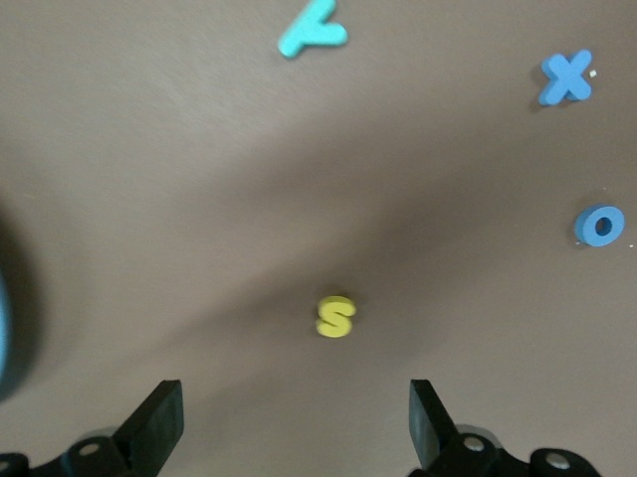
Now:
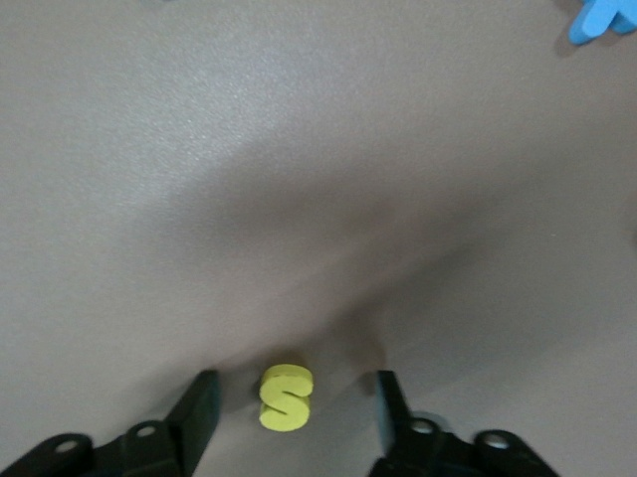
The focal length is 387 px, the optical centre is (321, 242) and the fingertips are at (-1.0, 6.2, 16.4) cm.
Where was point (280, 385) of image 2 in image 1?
[332, 307]
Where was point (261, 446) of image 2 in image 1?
[317, 346]
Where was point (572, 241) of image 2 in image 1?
[528, 229]
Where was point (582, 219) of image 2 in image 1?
[536, 215]
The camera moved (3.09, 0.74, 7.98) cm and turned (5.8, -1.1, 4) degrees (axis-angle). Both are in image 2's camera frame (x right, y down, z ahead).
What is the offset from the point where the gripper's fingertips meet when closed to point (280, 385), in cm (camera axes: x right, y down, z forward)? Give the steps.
Match in image 1: (332, 307)
Lens distortion: small
With the camera's turn undone = (332, 307) rotated by (-5.8, 1.1, -4) degrees = (346, 347)
Parallax in x = 346 - 280 = 66 px
Pixels from centre = 346 - 321 = 25 px
Depth = (focal length × move right - pixels from centre × move ahead) / parallax = (387 × 3.09 - 25 × 7.98) / 66 = (1195.83 - 199.5) / 66 = 996.33 / 66 = 15.1 cm
Right of the camera = (x - centre x) × depth / focal length = (280 - 321) × 15.1 / 387 = -1.6 cm
Down from the camera = (y - centre y) × depth / focal length = (385 - 242) × 15.1 / 387 = 5.6 cm
From the fingertips = (right, down, depth) - fingertips = (-1.6, 5.6, 15.1) - (-1.0, 6.2, 16.4) = (-0.6, -0.6, -1.3) cm
Would the fingertips close on that exact spot? yes
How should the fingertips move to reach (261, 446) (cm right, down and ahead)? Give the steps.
Match in image 1: (317, 346)
Lens distortion: small
With the camera's turn undone = (317, 346) rotated by (-5.8, 1.1, -4) degrees = (333, 389)
Parallax in x = 333 - 261 = 72 px
Pixels from centre = 333 - 321 = 12 px
Depth = (focal length × move right - pixels from centre × move ahead) / parallax = (387 × 3.09 - 12 × 7.98) / 72 = (1195.83 - 95.76) / 72 = 1100.07 / 72 = 15.3 cm
Right of the camera = (x - centre x) × depth / focal length = (261 - 321) × 15.3 / 387 = -2.4 cm
Down from the camera = (y - centre y) × depth / focal length = (446 - 242) × 15.3 / 387 = 8.1 cm
From the fingertips = (right, down, depth) - fingertips = (-2.4, 8.1, 15.3) - (-1.0, 6.2, 16.4) = (-1.4, 1.9, -1.1) cm
Would the fingertips close on that exact spot? maybe
